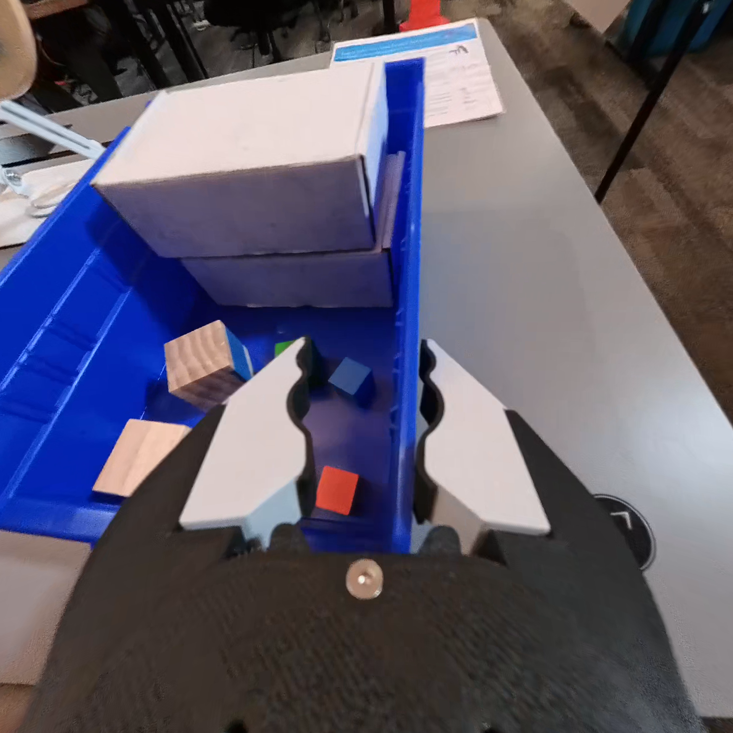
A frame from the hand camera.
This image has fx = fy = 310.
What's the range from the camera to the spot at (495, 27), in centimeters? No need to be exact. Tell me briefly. The spot at (495, 27) appears at a camera distance of 212 cm.
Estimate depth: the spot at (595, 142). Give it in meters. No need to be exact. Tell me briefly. From the viewpoint of this photo, the spot at (595, 142) is 1.38 m away.
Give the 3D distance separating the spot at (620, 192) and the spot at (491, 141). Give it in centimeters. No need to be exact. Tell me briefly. Between the spot at (620, 192) and the spot at (491, 141), the distance is 134 cm.
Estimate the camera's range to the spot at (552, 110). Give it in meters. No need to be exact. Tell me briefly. The spot at (552, 110) sits 1.55 m from the camera.
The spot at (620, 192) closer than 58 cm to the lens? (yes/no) No.
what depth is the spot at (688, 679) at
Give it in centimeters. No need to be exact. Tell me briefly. Measured from the camera, the spot at (688, 679) is 12 cm away.
